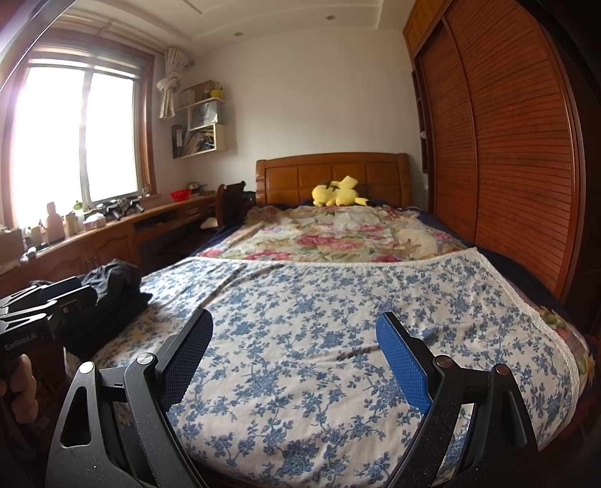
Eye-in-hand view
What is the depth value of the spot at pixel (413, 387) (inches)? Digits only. 3
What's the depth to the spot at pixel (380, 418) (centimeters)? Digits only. 26
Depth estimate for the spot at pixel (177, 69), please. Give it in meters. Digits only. 1.65
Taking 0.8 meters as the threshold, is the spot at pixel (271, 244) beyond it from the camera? Yes.
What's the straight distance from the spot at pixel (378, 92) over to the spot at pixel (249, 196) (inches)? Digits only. 65
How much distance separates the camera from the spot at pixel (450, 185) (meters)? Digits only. 1.25
